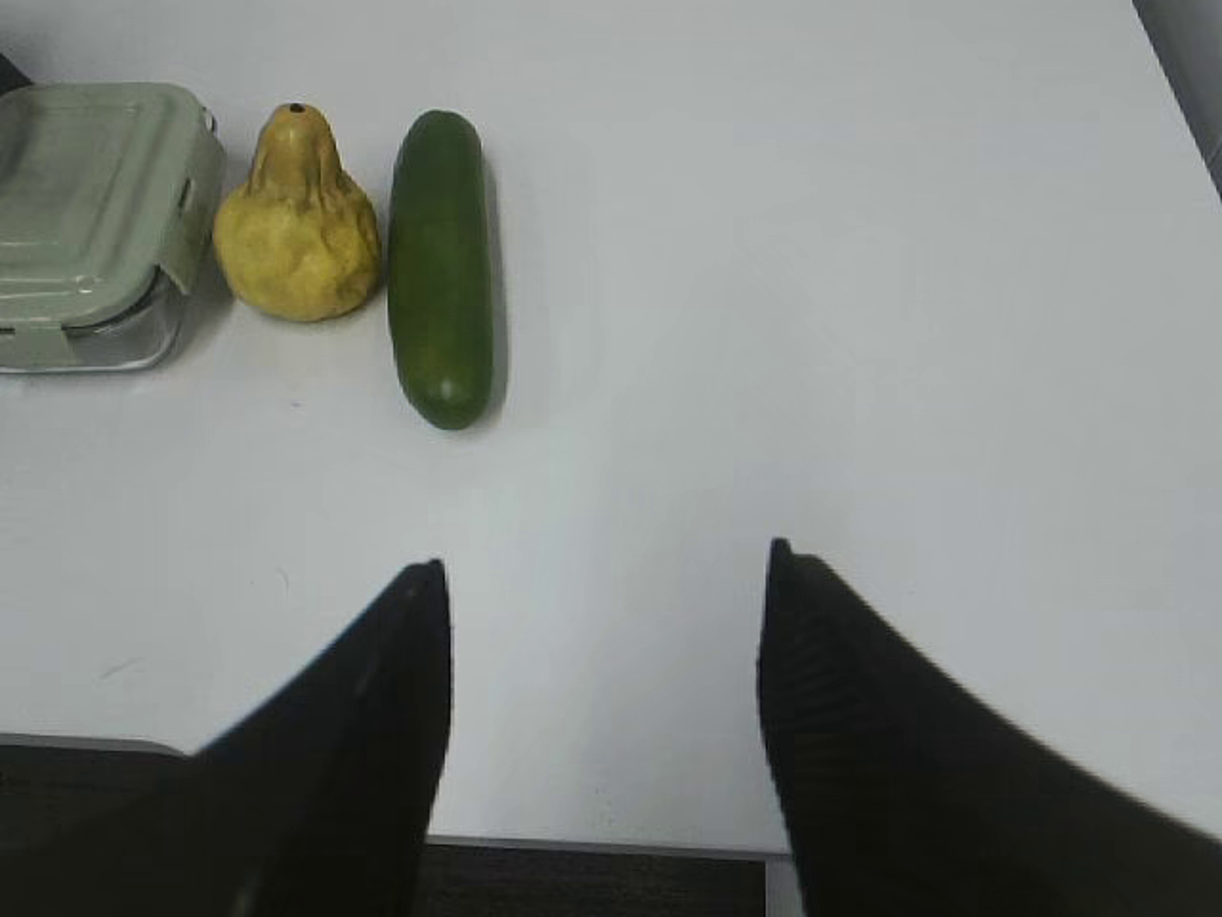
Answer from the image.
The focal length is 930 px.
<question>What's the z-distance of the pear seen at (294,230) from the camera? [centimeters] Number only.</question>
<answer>38</answer>
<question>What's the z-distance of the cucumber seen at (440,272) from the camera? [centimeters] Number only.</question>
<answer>39</answer>
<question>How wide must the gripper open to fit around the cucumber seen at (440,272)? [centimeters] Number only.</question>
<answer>4</answer>
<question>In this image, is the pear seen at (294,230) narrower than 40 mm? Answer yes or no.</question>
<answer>no</answer>
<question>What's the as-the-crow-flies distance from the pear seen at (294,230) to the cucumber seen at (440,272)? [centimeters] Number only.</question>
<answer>6</answer>
